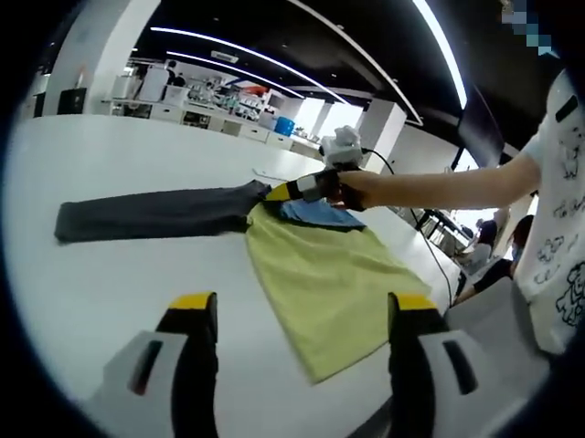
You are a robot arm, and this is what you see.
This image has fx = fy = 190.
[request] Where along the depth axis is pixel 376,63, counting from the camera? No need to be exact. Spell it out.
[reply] Two hundred forty-eight centimetres
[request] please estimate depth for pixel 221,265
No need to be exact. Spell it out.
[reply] Twenty-one centimetres
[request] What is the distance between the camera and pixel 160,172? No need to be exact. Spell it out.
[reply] Thirty-two centimetres
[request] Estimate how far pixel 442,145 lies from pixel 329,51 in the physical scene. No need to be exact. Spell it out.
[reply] Three hundred seventy centimetres
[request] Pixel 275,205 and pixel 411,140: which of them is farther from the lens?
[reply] Pixel 411,140
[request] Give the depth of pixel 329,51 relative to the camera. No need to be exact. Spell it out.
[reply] Two hundred ninety-seven centimetres
